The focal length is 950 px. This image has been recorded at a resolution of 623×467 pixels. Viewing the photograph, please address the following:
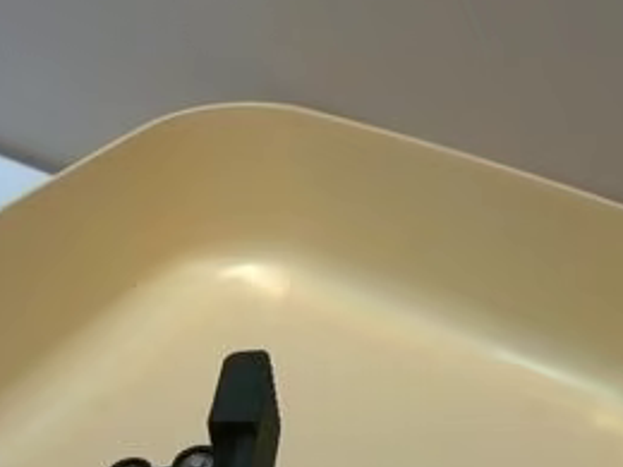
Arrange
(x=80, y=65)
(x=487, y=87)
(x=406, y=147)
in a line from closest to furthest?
(x=487, y=87) < (x=406, y=147) < (x=80, y=65)

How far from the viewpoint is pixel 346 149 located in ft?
1.25

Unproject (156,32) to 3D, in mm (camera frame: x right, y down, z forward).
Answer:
(-65, -87, 413)

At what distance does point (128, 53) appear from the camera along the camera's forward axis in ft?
1.41

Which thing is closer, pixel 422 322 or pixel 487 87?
pixel 487 87

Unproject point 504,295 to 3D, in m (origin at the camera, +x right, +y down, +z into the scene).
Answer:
(0.077, 0.025, 0.371)

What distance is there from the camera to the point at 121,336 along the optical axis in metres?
0.39

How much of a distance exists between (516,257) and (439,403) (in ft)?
0.21

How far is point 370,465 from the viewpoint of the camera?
34.2 centimetres

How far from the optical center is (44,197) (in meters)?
0.35

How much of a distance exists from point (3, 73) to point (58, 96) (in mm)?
34

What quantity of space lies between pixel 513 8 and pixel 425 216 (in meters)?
0.10

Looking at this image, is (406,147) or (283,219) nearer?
(406,147)

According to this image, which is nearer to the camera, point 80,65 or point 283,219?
point 283,219

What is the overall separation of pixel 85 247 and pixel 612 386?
0.21 metres

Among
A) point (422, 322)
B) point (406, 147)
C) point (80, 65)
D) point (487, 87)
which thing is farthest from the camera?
point (80, 65)

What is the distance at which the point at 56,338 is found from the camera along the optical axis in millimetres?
371

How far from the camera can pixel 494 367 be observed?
0.37m

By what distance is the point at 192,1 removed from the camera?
0.39 meters

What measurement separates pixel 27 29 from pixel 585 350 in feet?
0.96

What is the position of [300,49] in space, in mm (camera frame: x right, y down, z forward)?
(-4, -73, 374)

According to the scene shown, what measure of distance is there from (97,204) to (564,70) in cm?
18.1

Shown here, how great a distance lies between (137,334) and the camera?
39.3 centimetres
